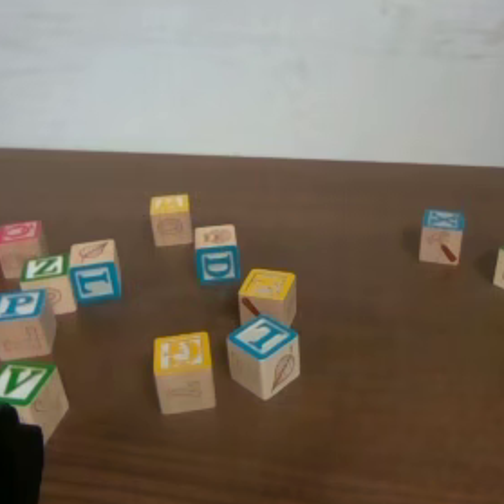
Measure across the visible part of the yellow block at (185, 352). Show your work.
Real span ≈ 3.0 cm
Edges: (154, 357), (208, 350)
Span in pixels = √((208 - 154)² + (357 - 350)²) = 54 px
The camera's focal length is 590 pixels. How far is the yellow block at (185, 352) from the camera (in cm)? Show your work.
Depth = focal length · real span / span in pixels = 590 · 3.0 / 54 = 32.8 cm
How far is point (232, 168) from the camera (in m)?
0.637
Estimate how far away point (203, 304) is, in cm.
42.5
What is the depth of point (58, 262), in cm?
41.5
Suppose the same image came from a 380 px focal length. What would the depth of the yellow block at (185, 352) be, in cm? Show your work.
Depth = focal length · real span / span in pixels = 380 · 3.0 / 54 = 21.1 cm
